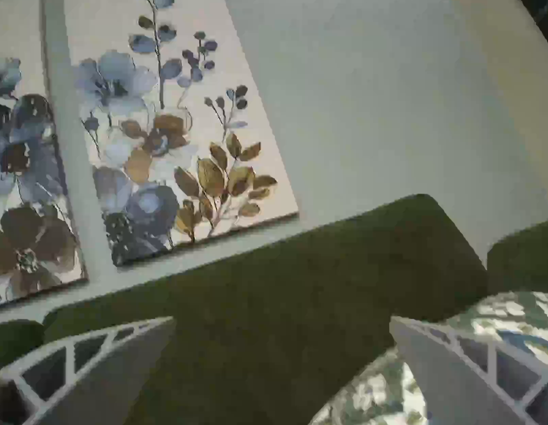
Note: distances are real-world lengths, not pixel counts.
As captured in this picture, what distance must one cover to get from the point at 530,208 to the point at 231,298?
142.6cm

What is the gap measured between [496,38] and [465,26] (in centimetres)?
19.1

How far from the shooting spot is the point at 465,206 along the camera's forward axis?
50.54 inches

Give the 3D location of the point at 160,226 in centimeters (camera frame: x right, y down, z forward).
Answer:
(-35.6, 4.2, 103.1)

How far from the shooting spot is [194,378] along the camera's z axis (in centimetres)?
56.0

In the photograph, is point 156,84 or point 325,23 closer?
point 156,84

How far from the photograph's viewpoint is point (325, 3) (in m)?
1.402

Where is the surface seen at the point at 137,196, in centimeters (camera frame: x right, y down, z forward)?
(-43.4, -5.3, 104.0)

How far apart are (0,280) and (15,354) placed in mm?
463

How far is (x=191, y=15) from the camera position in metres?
1.232

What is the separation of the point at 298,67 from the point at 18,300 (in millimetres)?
1268

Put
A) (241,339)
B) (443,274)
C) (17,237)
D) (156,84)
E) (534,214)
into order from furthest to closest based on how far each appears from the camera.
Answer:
(534,214), (156,84), (17,237), (443,274), (241,339)

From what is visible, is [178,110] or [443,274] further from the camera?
[178,110]

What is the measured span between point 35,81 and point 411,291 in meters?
1.351

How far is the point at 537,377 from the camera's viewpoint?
6.0 cm

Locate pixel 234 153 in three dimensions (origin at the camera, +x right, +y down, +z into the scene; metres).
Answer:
(-0.132, -0.201, 1.133)

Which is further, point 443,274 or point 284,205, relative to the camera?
point 284,205

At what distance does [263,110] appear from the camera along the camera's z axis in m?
1.194

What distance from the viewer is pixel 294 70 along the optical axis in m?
1.283

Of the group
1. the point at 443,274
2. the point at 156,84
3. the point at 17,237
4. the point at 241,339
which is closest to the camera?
the point at 241,339

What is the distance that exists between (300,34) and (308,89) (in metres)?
0.262

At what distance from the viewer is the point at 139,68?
114.4 cm

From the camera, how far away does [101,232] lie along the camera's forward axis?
101.5cm
